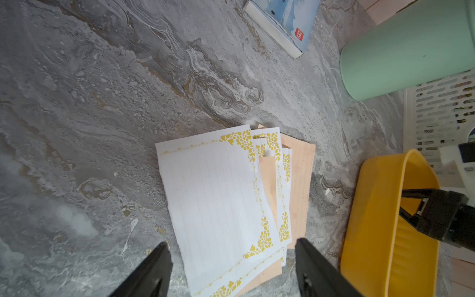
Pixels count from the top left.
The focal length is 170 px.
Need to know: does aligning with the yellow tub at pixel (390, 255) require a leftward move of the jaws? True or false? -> False
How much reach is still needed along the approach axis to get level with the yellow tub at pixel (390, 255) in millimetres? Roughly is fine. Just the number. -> 67
